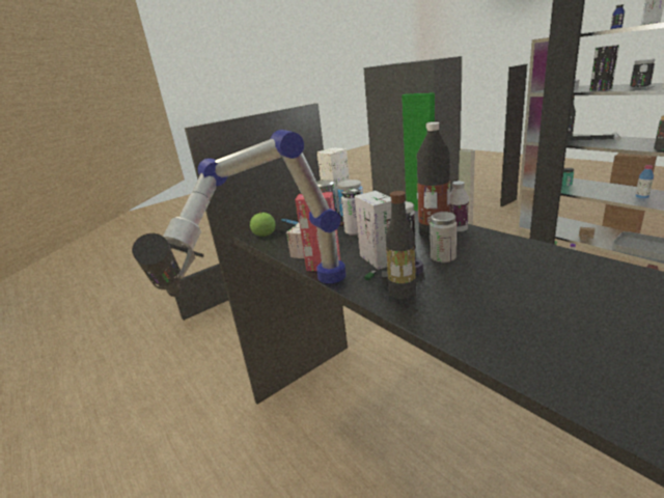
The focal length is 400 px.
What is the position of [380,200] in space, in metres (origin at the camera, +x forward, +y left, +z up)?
(0.967, -0.116, 0.116)

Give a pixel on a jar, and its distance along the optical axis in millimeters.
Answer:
[350, 210], 1194 millimeters

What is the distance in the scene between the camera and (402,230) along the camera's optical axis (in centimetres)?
81.9

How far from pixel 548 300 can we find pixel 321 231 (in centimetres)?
49.9

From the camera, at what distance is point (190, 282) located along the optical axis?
247.6 centimetres

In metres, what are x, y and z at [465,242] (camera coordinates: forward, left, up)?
(1.099, -0.364, 0.018)

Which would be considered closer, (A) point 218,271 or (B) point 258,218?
(B) point 258,218

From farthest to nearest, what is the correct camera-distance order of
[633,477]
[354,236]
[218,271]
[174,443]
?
[218,271], [174,443], [633,477], [354,236]

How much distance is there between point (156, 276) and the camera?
2.408ft

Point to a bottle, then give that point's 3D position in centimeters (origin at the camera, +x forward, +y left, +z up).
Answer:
[433, 178], at (107.3, -27.0, 18.7)

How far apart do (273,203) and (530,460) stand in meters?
1.32

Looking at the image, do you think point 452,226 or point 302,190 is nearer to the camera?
point 302,190

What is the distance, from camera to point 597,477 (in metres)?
1.34

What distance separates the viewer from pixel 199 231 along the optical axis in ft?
2.75

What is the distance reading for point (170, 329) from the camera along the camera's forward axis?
8.026 ft

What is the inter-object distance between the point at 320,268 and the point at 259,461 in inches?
38.67

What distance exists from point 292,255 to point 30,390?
186.5cm

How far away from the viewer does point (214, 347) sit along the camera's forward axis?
87.96 inches

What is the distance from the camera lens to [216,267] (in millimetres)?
2558
